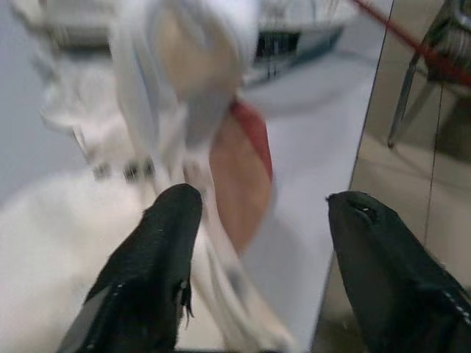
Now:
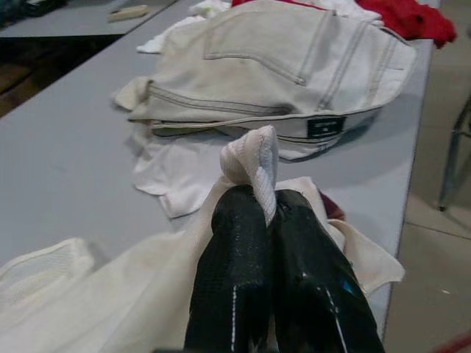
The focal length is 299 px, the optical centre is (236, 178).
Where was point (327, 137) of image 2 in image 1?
[279, 56]
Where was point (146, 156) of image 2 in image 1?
[55, 79]
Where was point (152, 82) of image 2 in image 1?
out of view
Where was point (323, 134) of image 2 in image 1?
[274, 52]
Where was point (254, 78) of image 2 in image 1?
out of view
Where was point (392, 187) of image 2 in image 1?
[348, 119]
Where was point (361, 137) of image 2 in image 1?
[318, 61]
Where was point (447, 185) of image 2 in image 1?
[397, 122]
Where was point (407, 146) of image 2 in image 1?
[368, 73]
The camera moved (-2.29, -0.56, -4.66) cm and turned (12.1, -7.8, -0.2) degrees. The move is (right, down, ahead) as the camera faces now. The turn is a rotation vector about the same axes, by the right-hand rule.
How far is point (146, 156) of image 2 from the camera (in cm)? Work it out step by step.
Same point in image 1: (55, 79)
Lens distortion: small
Without the rotation = (55, 79) rotated by (-12.1, 7.8, 0.2) degrees = (113, 149)
Parallax in x = 113 - 146 = -33 px
Pixels from centre = 113 - 236 = -123 px
Depth = (focal length * move right - pixels from centre * move ahead) / parallax = (299 * (-2.29) - (-123) * (-4.66)) / (-33) = (-684.71 - 573.18) / (-33) = -1257.89 / (-33) = 38.1 cm
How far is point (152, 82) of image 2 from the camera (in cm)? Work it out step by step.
Same point in image 1: out of view, so can't triangulate
Depth by eye ≈ 34.0 cm
